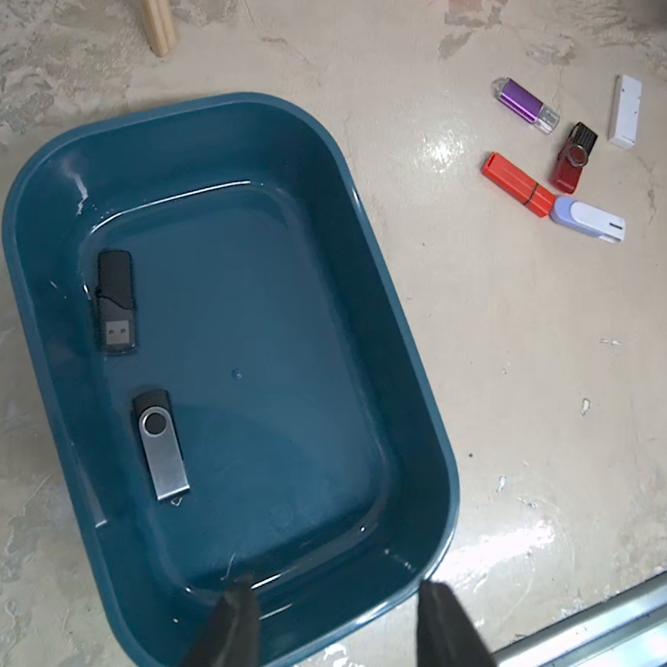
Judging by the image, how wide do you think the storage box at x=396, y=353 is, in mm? ~165 mm.
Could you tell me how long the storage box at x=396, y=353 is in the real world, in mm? ~240 mm.
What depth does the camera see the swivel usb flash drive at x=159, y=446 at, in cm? ~26.5 cm.
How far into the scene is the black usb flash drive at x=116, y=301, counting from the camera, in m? ~0.276 m.
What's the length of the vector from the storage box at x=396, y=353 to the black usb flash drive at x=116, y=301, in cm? ~15.4 cm.
